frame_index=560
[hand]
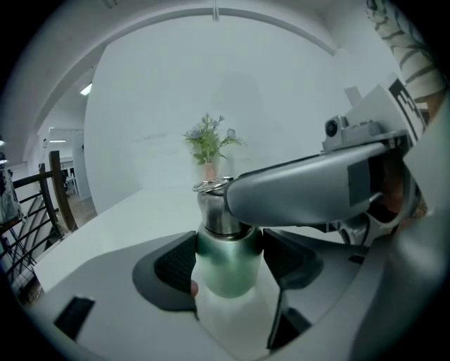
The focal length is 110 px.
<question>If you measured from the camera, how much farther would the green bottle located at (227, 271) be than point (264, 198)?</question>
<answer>The additional distance from the camera to the green bottle located at (227, 271), beyond point (264, 198), is 0.044 m.</answer>
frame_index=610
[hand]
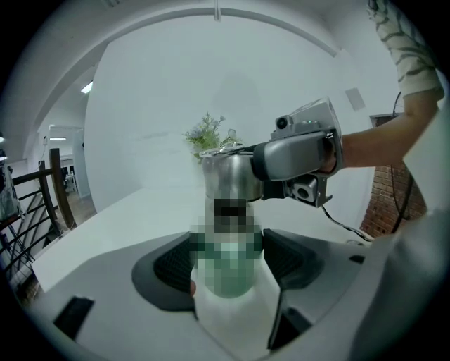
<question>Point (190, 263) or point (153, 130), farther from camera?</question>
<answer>Comparing point (153, 130) and point (190, 263), the more distant object is point (153, 130).</answer>
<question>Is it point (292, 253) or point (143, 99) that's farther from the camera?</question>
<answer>When point (292, 253) and point (143, 99) are compared by camera distance, the farther is point (143, 99).</answer>
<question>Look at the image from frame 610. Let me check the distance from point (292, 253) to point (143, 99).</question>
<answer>The segment joining point (292, 253) and point (143, 99) has a length of 0.797 m.</answer>
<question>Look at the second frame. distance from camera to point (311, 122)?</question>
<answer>Measured from the camera, point (311, 122) is 0.097 m away.</answer>
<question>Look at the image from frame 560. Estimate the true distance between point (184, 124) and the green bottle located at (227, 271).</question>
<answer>A straight line from point (184, 124) to the green bottle located at (227, 271) would be 0.575 m long.</answer>
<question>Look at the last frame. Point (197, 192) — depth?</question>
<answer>The range from the camera to point (197, 192) is 0.473 m.</answer>
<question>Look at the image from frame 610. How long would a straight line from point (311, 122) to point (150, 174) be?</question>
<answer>The Euclidean distance from point (311, 122) to point (150, 174) measures 0.665 m.</answer>
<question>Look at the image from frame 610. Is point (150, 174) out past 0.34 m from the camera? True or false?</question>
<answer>true</answer>
